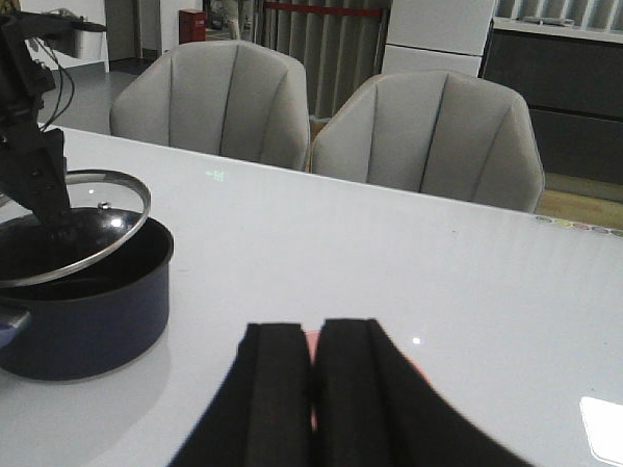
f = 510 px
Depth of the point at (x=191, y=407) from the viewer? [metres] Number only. 0.423
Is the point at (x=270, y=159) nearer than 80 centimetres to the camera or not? No
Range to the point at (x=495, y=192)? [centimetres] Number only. 103.2
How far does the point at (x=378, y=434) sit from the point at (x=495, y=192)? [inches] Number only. 40.4
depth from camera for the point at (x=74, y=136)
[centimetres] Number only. 99.9
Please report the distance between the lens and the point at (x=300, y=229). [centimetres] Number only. 72.7
